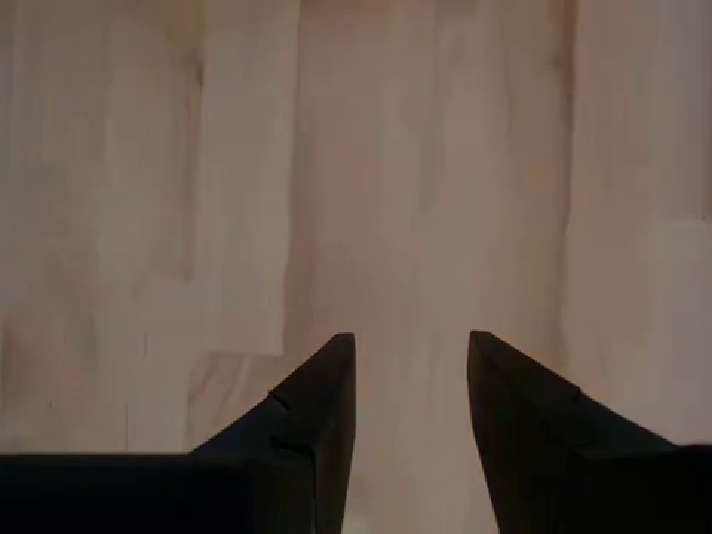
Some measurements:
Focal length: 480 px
Operator: How far back from the lens is the surface at [303, 448]? Give it in centimetres. A rough figure will do.
Robot: 6 cm
Operator: In this picture, how far from the camera is the surface at [252, 301]? Give it in centimetres. A rough figure will do.
Robot: 24 cm
Operator: What's the distance from my viewpoint to the surface at [319, 276]? Give it in centimetres. A rough figure will do.
Robot: 24 cm
Operator: What's the range from the camera to the surface at [378, 27]? Give it in centimetres. A rough figure will do.
Robot: 24 cm
Operator: Work out how far the surface at [76, 36] is from the camera's viewpoint. Give it in centimetres. A rough figure will do.
Robot: 24 cm
Operator: Estimate how far from the lens the surface at [85, 413] is. Give it in centimetres. A rough figure will do.
Robot: 24 cm
Operator: Any idea how far the surface at [319, 276] is from the surface at [76, 36]? Give it in centimetres. A rough figure will do.
Robot: 17 cm
Operator: How far does the surface at [683, 335] lie from the point of view of this shot? Give it in centimetres. A rough figure will do.
Robot: 24 cm
